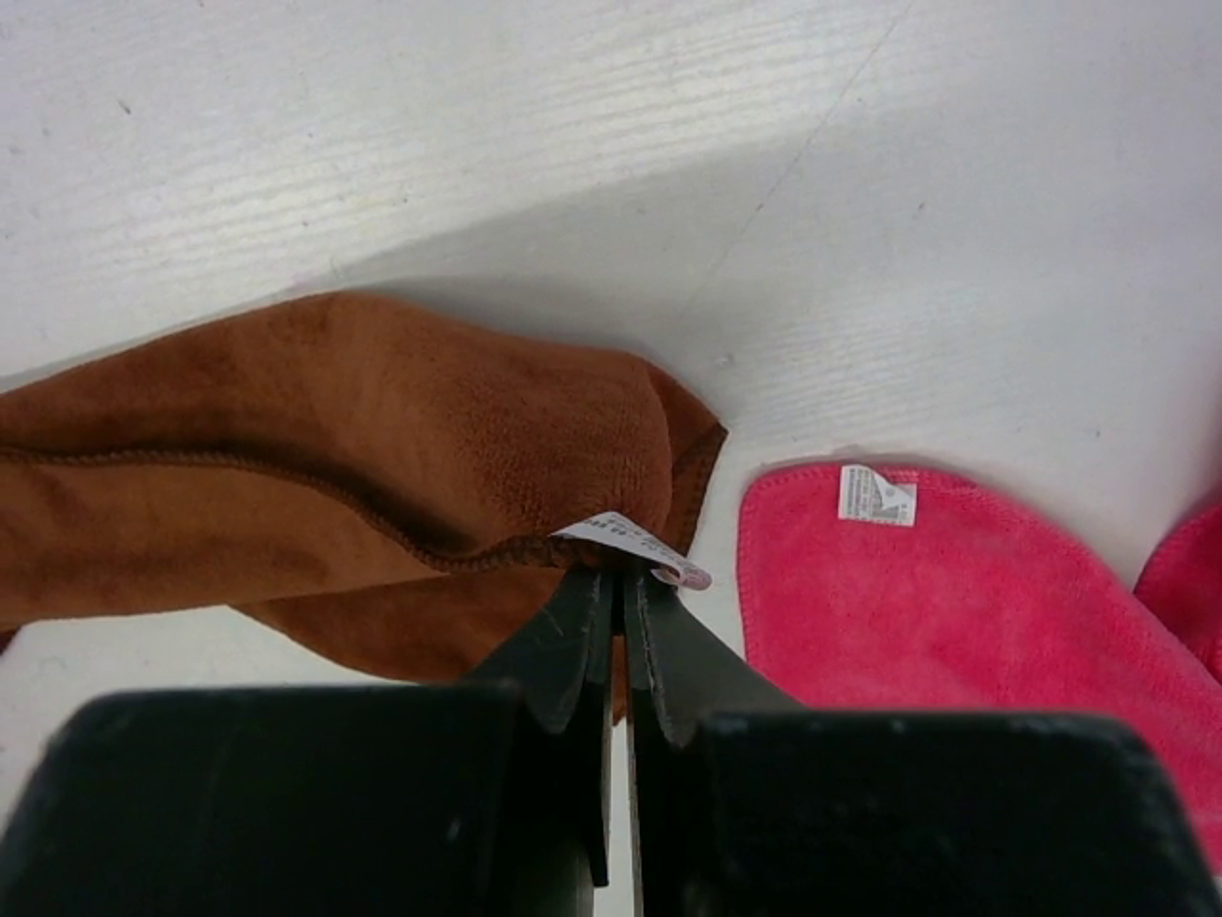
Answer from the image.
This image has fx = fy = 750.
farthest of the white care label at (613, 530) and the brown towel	the brown towel
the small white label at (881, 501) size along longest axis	25 mm
